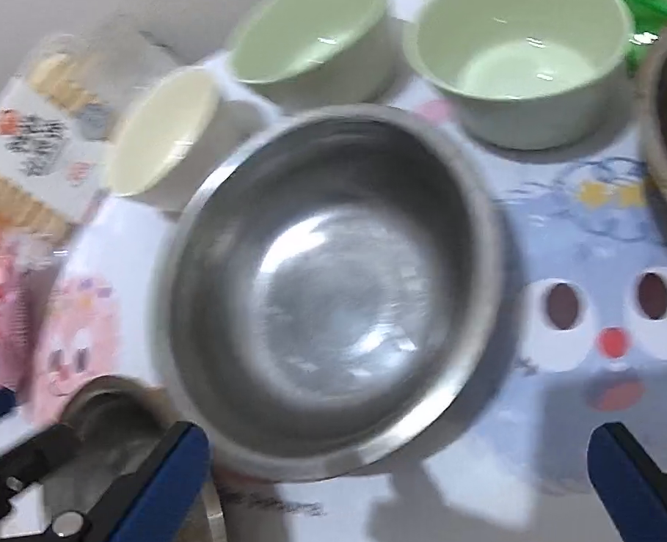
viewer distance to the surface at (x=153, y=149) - 351 mm.
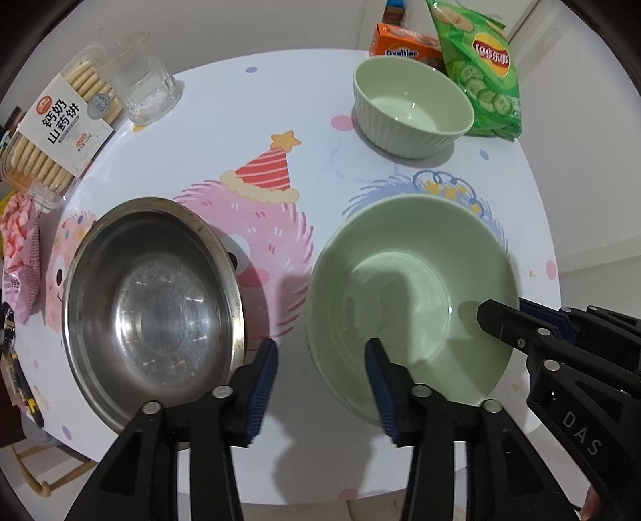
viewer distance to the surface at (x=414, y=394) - 71 mm.
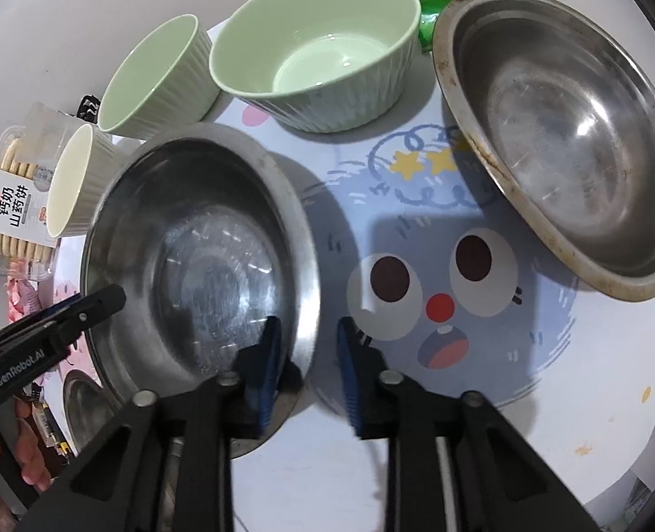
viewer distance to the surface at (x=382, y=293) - 141 mm.
